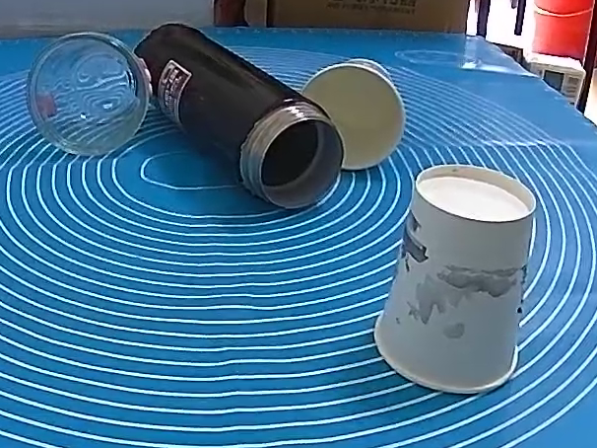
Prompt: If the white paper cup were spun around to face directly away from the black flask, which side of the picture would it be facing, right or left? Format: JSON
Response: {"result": "right"}

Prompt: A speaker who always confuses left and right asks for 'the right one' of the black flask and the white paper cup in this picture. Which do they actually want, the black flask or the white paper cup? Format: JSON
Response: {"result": "the black flask"}

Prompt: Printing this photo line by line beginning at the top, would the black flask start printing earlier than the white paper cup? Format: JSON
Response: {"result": "yes"}

